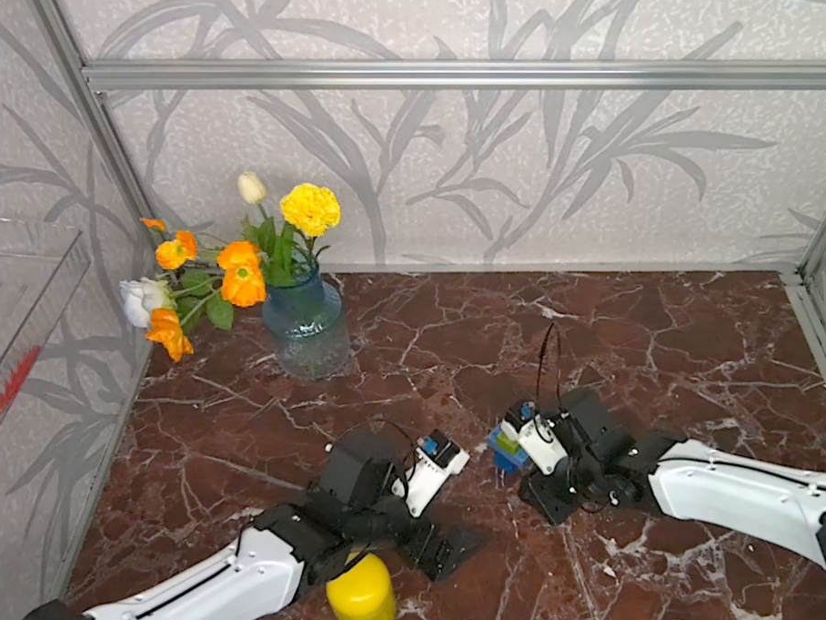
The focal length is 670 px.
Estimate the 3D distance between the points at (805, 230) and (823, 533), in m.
0.887
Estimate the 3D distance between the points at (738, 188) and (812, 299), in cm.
27.1
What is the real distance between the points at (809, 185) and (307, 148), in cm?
84.5
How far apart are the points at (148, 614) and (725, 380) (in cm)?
89.7
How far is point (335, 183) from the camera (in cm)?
113.4
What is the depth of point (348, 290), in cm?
120.6
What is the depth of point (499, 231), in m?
1.217
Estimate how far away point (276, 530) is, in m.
0.618
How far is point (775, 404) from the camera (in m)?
1.051
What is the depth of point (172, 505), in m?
0.946
